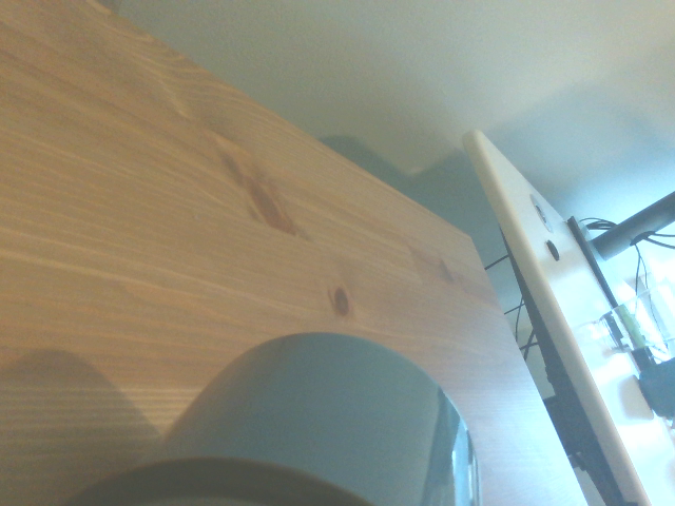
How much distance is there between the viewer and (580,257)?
1118mm

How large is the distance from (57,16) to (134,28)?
4.6 cm

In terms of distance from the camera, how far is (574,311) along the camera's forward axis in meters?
0.802

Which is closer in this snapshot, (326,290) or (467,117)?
(326,290)

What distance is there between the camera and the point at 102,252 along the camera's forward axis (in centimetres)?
20.6

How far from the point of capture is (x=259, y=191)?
0.310 metres

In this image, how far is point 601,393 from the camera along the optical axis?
0.694m

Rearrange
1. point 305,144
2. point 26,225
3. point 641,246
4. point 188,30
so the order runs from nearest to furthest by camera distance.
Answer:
1. point 26,225
2. point 305,144
3. point 188,30
4. point 641,246

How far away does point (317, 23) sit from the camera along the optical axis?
652mm

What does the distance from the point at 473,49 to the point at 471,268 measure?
32.3 centimetres

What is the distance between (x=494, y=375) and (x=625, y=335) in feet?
1.818

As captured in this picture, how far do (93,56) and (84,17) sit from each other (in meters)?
0.020

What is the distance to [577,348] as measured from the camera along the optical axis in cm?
70.8

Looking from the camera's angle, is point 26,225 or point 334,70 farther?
point 334,70

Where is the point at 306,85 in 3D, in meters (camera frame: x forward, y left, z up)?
(0.726, 0.032, 0.199)

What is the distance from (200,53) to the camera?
0.638m

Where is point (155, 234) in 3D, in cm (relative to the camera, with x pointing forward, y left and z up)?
(23.1, 6.5, 0.9)

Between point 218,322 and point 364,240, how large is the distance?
0.547 ft

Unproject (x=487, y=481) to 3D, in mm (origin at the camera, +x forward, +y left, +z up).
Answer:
(370, -88, -127)

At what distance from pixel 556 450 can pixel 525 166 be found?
2.039 feet

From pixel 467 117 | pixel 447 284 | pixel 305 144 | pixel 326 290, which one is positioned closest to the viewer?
pixel 326 290

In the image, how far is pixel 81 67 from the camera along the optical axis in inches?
9.49

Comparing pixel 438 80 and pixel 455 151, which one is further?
pixel 455 151
